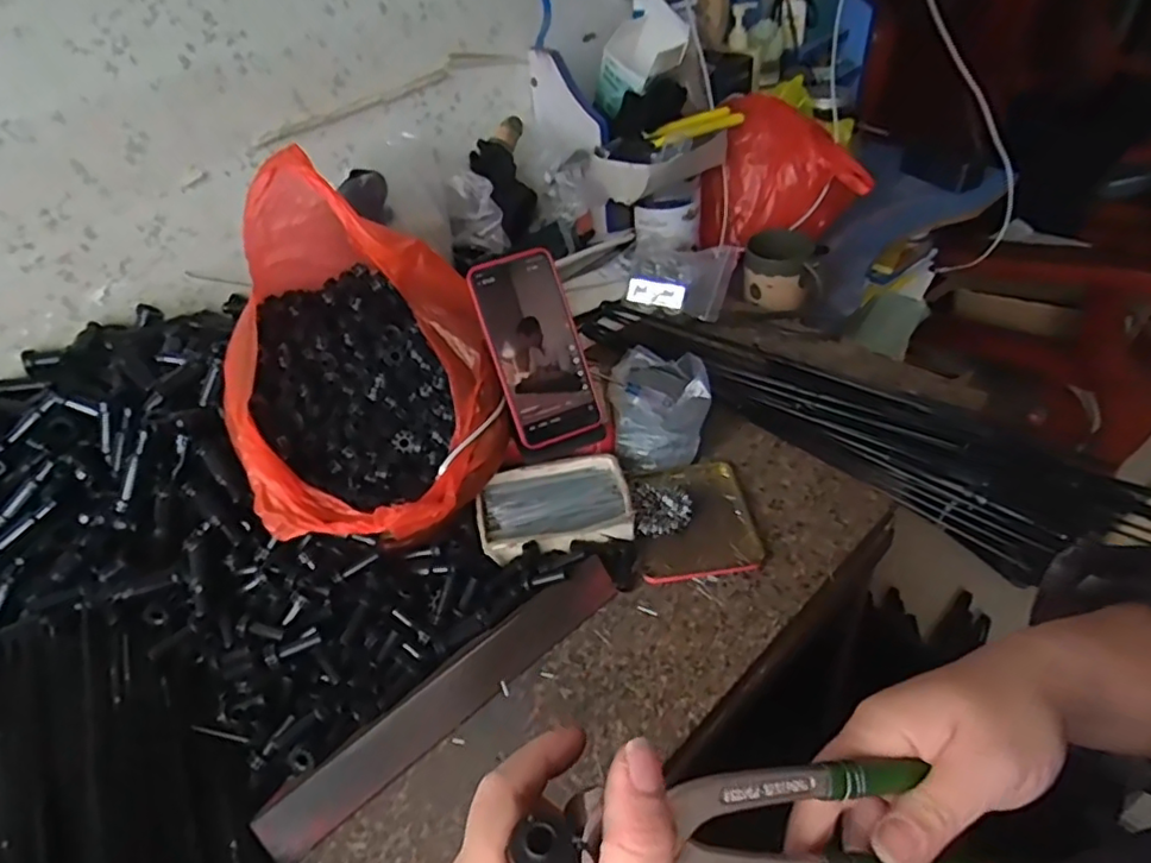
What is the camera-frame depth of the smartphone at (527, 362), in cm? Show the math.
Opposite edges: (507, 255), (566, 440)
Real size across the line of sight ≈ 17.0 cm
Size in pixels = sqrt((566 - 507)^2 + (440 - 255)^2) = 194 px
Focal length ≈ 670 px
Distance = focal length * real size / size in pixels = 670 * 17.0 / 194 = 58.7 cm
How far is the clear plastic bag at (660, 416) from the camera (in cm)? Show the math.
Opposite edges: (642, 347), (642, 471)
Real size across the line of sight ≈ 12.0 cm
Size in pixels = 471 - 347 = 124 px
Distance = focal length * real size / size in pixels = 670 * 12.0 / 124 = 64.8 cm
